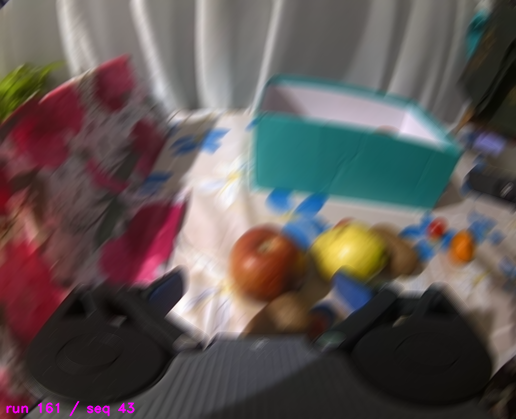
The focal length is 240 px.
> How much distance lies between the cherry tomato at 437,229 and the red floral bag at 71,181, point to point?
Best guess: 47.2 centimetres.
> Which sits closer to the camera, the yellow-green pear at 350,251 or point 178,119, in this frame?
The yellow-green pear at 350,251, I think.
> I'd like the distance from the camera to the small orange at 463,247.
I'd say 22.3 centimetres.
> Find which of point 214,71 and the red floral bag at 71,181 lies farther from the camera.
Point 214,71 is further away.
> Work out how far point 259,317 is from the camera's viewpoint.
I'd say 16.7 centimetres.
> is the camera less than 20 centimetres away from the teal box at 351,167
Nope.
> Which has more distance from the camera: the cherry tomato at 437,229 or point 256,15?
Point 256,15.
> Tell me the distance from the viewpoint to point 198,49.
40.4 centimetres, roughly.
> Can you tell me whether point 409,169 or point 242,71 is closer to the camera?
Point 409,169 is closest.
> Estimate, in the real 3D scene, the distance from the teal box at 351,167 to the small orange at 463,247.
18.6 centimetres or so.
